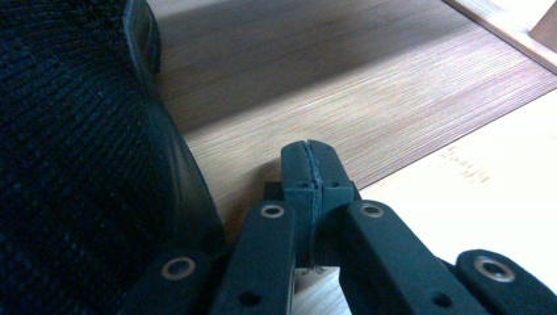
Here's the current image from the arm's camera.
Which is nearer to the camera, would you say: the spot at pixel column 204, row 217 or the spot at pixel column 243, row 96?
the spot at pixel column 204, row 217
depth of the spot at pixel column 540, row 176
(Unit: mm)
120 millimetres
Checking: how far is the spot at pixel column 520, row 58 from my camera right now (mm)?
155 millimetres
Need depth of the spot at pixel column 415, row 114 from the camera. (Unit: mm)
134 millimetres
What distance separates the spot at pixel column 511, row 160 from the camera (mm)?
122 millimetres
